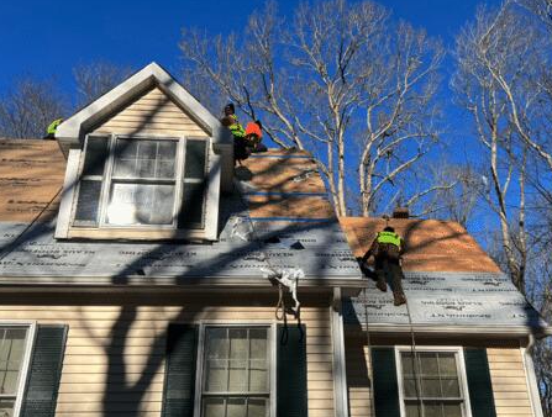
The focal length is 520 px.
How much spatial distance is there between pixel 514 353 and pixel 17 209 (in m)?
8.14

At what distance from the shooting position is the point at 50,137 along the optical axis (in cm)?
1105

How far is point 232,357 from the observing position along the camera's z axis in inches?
263

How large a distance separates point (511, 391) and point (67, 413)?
618 cm

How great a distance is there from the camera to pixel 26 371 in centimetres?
640

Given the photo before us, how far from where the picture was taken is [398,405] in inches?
294

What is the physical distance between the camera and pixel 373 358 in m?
7.76

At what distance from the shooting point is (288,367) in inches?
257

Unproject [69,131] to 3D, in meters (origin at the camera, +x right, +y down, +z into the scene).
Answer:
(-3.19, -1.20, 8.20)

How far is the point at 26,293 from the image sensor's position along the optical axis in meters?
6.80

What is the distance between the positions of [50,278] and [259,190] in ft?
12.9

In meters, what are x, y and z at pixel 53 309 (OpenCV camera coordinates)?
(-2.82, 1.28, 6.80)

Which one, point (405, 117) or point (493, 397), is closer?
point (493, 397)

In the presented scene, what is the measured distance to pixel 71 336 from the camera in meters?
6.66

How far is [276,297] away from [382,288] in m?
2.35

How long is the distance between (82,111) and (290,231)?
379 cm

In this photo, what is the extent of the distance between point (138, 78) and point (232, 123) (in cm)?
222

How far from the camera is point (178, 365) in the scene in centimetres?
647

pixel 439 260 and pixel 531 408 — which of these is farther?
pixel 439 260

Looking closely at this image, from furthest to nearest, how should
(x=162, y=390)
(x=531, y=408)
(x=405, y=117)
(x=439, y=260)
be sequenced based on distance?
(x=405, y=117) → (x=439, y=260) → (x=531, y=408) → (x=162, y=390)

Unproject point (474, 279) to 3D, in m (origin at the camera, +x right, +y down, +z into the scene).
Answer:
(3.52, 1.26, 9.03)

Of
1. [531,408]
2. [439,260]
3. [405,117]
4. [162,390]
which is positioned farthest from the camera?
[405,117]

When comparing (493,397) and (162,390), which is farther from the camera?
(493,397)
